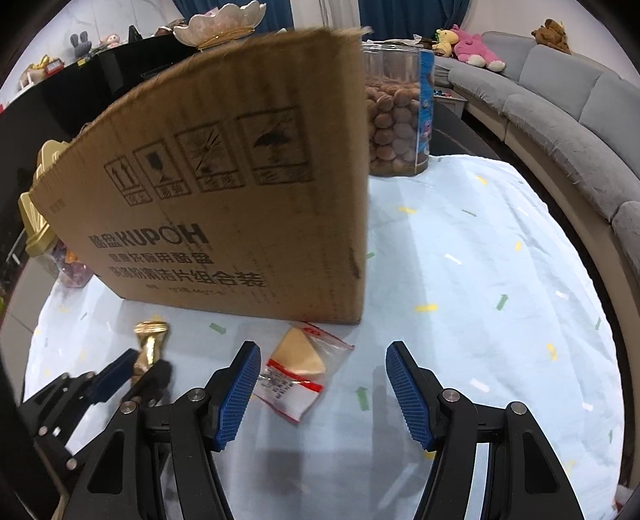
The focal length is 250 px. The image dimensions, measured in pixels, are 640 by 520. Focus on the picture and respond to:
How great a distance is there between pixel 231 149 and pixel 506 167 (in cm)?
34.8

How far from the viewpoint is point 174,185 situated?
0.246ft

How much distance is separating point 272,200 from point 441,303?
133 mm

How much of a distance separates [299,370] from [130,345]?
156 millimetres

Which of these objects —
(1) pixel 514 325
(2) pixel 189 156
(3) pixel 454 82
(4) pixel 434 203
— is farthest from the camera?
(3) pixel 454 82

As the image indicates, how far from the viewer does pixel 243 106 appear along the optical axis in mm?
53

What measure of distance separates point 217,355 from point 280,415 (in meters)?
0.06

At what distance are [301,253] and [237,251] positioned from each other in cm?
2.8

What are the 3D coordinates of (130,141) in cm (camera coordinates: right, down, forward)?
(-6.3, -4.1, 5.9)

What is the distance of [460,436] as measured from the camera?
51 mm

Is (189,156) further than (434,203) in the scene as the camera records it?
No

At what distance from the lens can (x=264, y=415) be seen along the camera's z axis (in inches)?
4.87

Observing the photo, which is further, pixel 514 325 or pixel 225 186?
pixel 514 325

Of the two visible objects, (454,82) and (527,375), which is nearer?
(527,375)

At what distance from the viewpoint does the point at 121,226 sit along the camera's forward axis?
9.7cm

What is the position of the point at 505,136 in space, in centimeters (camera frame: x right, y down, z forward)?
(85.0, -59.2, 82.1)

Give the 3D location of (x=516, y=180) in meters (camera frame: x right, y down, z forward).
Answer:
(0.242, -0.105, 0.230)

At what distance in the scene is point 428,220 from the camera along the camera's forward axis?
20.5 cm

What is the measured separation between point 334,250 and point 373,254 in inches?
3.94

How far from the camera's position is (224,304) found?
0.503 feet

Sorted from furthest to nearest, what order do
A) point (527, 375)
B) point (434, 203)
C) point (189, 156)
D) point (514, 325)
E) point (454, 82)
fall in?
point (454, 82)
point (434, 203)
point (514, 325)
point (527, 375)
point (189, 156)

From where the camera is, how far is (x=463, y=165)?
253 millimetres

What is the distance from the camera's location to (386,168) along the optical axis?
9.75 inches
